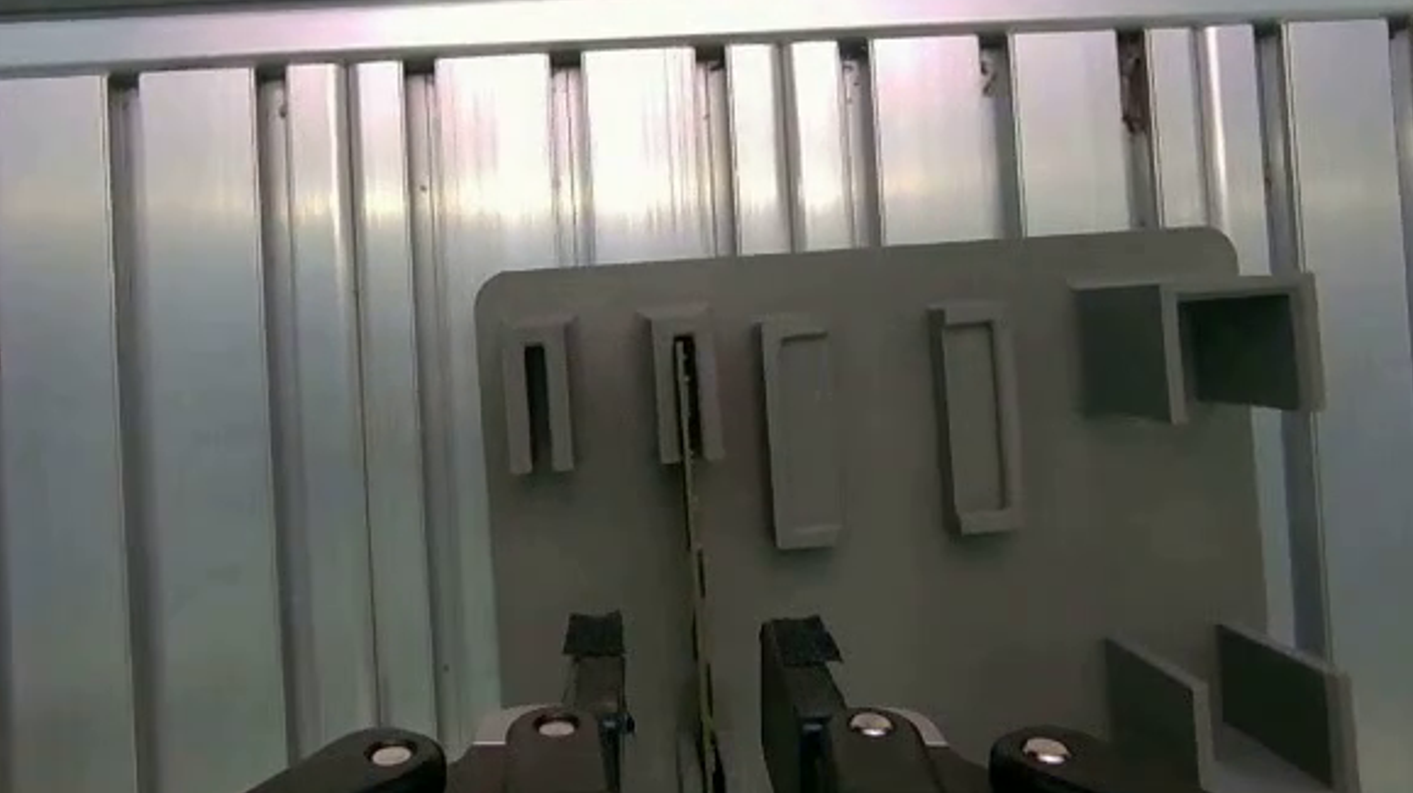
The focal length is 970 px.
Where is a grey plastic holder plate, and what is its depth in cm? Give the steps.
Pixel: (974, 530)
Edge pixels: (497, 575), (1256, 520)
Apparent size = √((1256 - 497)² + (575 - 520)²) = 761 px
Physical size ≈ 20.5 cm
Distance = focal length · physical size / apparent size = 970 · 20.5 / 761 = 26.1 cm
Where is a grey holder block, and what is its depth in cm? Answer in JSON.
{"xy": [1236, 340], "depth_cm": 24.5}
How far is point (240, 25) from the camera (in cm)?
26.0
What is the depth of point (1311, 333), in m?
0.223
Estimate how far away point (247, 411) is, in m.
0.257
